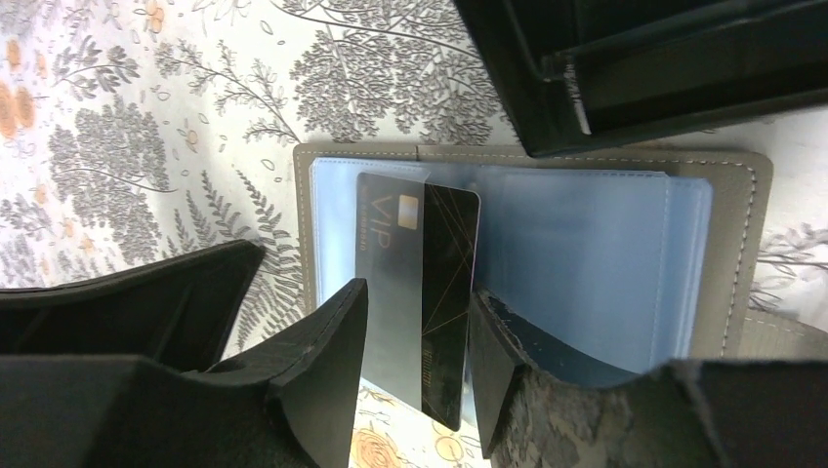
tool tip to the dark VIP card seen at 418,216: 1.0 inches
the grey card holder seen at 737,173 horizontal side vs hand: right
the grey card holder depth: 4.3 inches
